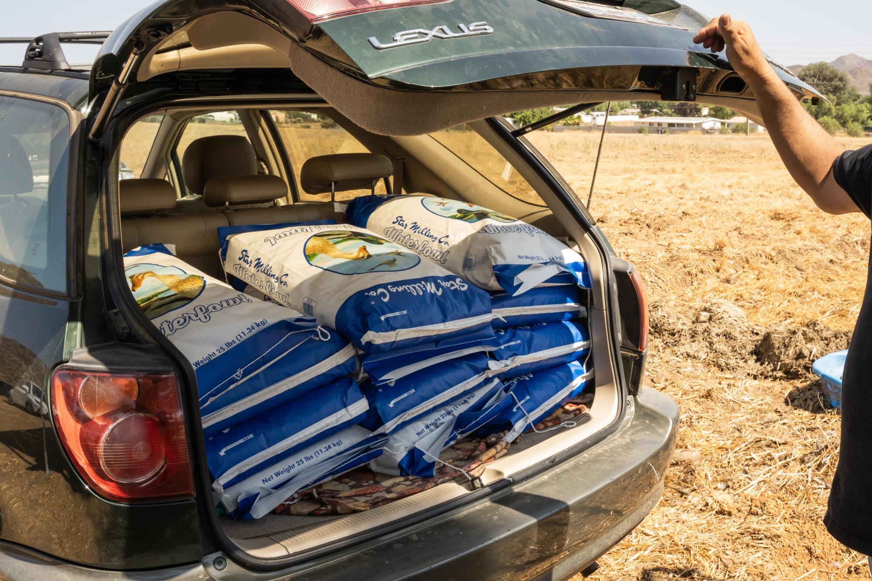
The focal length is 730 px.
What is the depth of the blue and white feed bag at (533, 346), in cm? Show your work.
Edges: (489, 355), (590, 341)
Actual size ~ 37.5 cm
Size in pixels = sqrt((590 - 489)**2 + (355 - 341)**2) = 102 px
Distance from the camera = focal length * actual size / size in pixels = 730 * 37.5 / 102 = 268.4 cm
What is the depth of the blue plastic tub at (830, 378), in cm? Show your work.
Edges: (843, 350), (835, 408)
Actual size ~ 30.5 cm
Size in pixels = sqrt((843 - 835)**2 + (408 - 350)**2) = 59 px
Distance from the camera = focal length * actual size / size in pixels = 730 * 30.5 / 59 = 377.4 cm
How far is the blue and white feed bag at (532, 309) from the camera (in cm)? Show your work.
Edges: (492, 320), (584, 309)
Actual size ~ 35.4 cm
Size in pixels = sqrt((584 - 492)**2 + (320 - 309)**2) = 93 px
Distance from the camera = focal length * actual size / size in pixels = 730 * 35.4 / 93 = 277.9 cm
